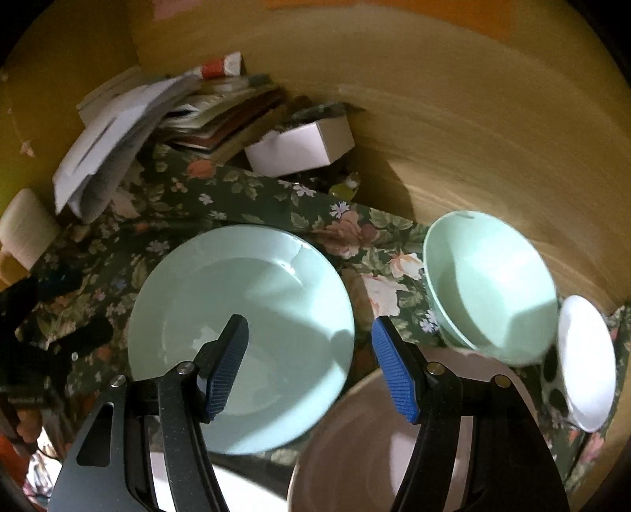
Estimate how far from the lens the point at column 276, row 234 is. ~20.3 cm
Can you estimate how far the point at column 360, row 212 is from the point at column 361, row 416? ~14.2 cm
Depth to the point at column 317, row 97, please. ~19.3 cm
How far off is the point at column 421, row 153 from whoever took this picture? ~18.7 cm
